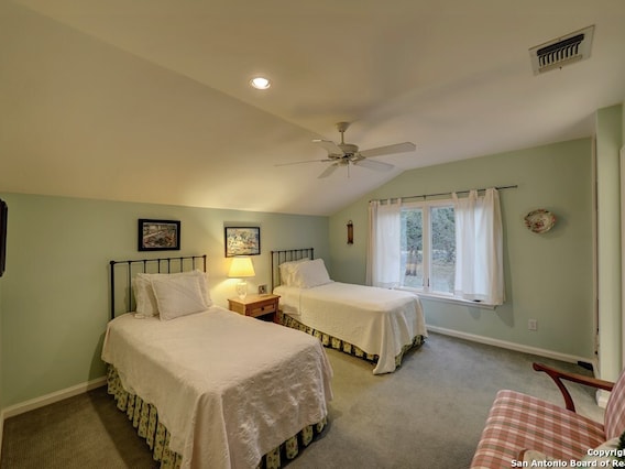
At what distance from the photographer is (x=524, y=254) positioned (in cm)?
354

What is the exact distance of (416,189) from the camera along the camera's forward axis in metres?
4.38

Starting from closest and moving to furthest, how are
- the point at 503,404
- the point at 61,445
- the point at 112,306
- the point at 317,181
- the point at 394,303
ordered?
the point at 503,404 → the point at 61,445 → the point at 112,306 → the point at 394,303 → the point at 317,181

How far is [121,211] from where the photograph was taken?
2.90 m

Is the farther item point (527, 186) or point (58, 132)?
point (527, 186)

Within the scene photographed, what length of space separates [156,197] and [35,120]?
1.26m

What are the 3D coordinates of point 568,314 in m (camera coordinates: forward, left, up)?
(3.29, -2.97, -0.93)

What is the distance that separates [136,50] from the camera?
1.57 m

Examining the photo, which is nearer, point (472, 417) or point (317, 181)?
point (472, 417)

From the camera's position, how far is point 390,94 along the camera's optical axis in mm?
2074

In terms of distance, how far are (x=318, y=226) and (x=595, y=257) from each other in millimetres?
3796

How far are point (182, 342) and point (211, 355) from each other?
1.16 feet

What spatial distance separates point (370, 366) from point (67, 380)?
3.01m

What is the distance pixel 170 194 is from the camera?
3.10 metres

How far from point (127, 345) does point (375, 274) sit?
3.60m

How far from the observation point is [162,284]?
2.77m

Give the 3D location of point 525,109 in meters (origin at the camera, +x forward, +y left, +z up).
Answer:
(2.41, -1.82, 1.07)

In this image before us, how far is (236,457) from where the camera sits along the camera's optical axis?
1.53 meters

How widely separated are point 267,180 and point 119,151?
1.63m

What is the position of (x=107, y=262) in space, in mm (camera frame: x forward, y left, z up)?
(2794, 2079, -284)

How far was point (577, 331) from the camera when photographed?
3.24 metres

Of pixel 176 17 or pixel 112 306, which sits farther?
pixel 112 306

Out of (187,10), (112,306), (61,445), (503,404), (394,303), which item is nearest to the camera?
(187,10)
